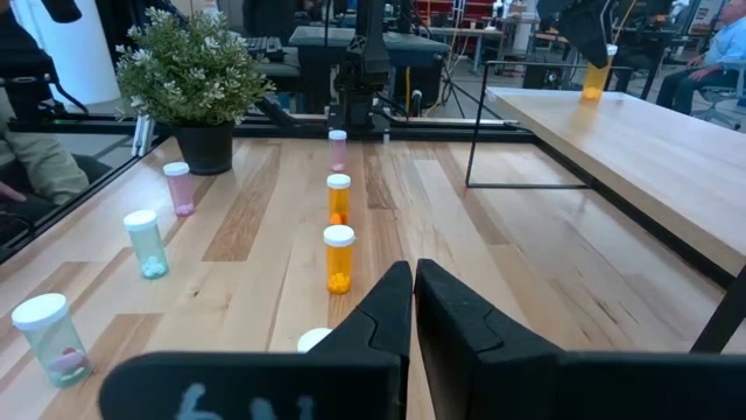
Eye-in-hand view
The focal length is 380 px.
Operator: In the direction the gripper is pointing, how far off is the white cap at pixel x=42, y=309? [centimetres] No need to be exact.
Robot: 10 cm
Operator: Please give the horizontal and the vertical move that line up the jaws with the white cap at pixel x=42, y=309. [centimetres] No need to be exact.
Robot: 22 cm left, 8 cm down
